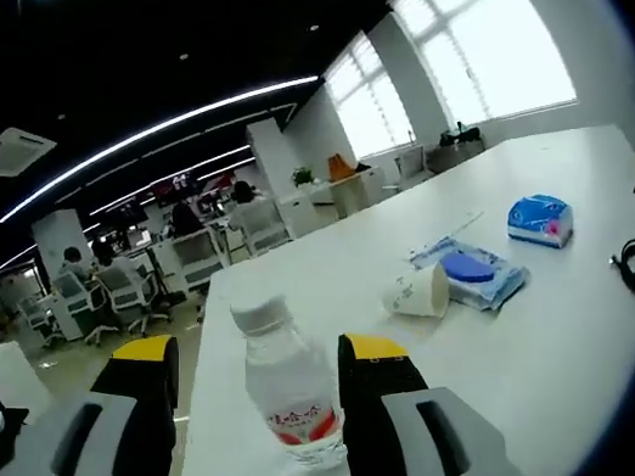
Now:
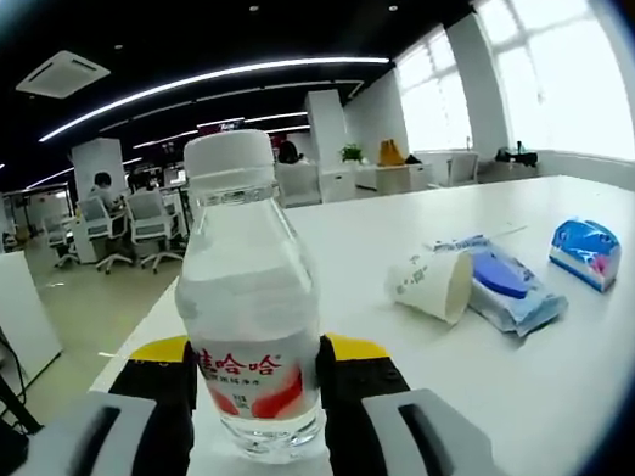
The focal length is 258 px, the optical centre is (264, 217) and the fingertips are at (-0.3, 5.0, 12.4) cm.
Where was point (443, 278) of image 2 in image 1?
[427, 288]
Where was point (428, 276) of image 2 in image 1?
[415, 290]
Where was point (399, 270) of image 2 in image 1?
[391, 291]
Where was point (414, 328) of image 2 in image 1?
[413, 329]
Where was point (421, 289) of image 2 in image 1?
[411, 300]
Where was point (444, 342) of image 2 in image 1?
[439, 333]
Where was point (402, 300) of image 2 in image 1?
[399, 311]
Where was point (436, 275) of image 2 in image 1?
[420, 287]
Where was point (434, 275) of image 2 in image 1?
[419, 287]
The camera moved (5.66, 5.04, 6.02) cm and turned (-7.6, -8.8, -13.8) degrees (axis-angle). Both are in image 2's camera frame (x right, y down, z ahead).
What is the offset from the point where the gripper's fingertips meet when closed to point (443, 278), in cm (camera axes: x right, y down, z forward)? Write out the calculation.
In image 1: (427, 288)
Lens distortion: too large to triangulate
Depth: about 18.4 cm
Right of the camera: about 16.0 cm
Down from the camera: about 5.4 cm
From the fingertips = (right, down, depth) - fingertips = (16.0, 5.4, 18.4) - (-0.3, 5.0, 12.4) = (16.3, 0.4, 6.0) cm
Between the fingers? no
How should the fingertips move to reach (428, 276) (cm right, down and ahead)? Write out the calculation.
In image 1: (415, 290)
Lens distortion: too large to triangulate
Depth: about 20.1 cm
Right of the camera: about 15.5 cm
Down from the camera: about 5.5 cm
From the fingertips = (right, down, depth) - fingertips = (15.5, 5.5, 20.1) - (-0.3, 5.0, 12.4) = (15.8, 0.5, 7.7) cm
Between the fingers? no
